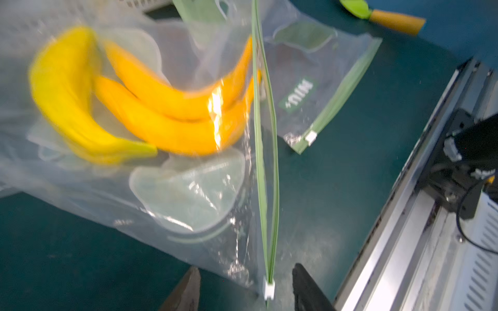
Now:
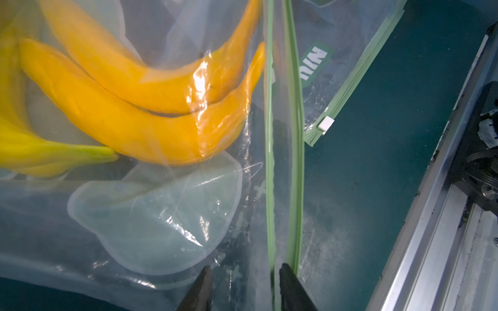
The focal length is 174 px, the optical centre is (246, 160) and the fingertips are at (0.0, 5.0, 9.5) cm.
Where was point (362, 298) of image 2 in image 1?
[339, 274]
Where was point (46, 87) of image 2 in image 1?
[113, 107]
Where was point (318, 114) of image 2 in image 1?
[305, 129]
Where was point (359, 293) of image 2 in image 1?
[336, 270]
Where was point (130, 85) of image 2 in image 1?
[167, 103]
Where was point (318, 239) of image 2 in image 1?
[303, 226]
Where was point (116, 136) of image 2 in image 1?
[160, 136]
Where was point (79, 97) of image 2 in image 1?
[135, 112]
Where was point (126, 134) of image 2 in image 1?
[167, 134]
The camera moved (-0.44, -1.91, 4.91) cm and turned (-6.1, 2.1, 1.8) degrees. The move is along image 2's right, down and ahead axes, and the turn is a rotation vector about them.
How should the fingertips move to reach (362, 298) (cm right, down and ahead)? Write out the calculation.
Match in image 1: (339, 274)
Lens distortion: small
With the camera's turn undone = (339, 274) rotated by (6.1, -2.1, -1.8) degrees = (329, 245)
Parallax in y = 245 − 298 = -53 px
Pixels from centre = 245 − 160 = 85 px
Depth = (focal length × move down − pixels from centre × move ahead) ÷ parallax = (174 × (-1.91) − 85 × 4.91) ÷ (-53) = (-332.34 − 417.35) ÷ (-53) = -749.69 ÷ (-53) = 14.1 cm
Right of the camera ≈ 9.4 cm
Down from the camera ≈ 10.4 cm
From the fingertips = (right, down, depth) − fingertips = (9.4, 10.4, 14.1) − (0.0, 5.0, 9.5) = (9.4, 5.4, 4.6) cm
Between the fingers? no
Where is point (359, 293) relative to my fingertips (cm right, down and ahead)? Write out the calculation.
Match in image 1: (336, 270)
Lens distortion: small
With the camera's turn undone = (336, 270) rotated by (6.1, -2.1, -1.8) degrees = (326, 241)
Parallax in y = 241 − 293 = -52 px
Pixels from centre = 241 − 160 = 81 px
Depth = (focal length × move down − pixels from centre × move ahead) ÷ parallax = (174 × (-1.91) − 81 × 4.91) ÷ (-52) = (-332.34 − 397.71) ÷ (-52) = -730.05 ÷ (-52) = 14.0 cm
Right of the camera ≈ 9.1 cm
Down from the camera ≈ 10.0 cm
From the fingertips = (right, down, depth) − fingertips = (9.1, 10.0, 14.0) − (0.0, 5.0, 9.5) = (9.1, 5.0, 4.5) cm
Between the fingers? no
